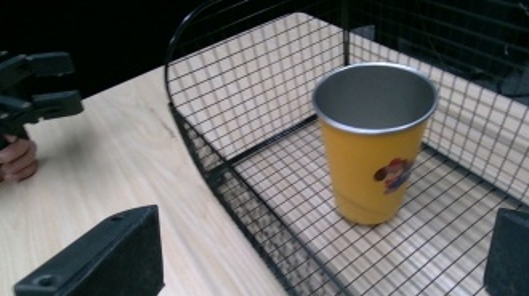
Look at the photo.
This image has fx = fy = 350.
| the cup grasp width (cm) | 6.8 |
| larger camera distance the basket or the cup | basket |
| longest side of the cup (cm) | 11.7 |
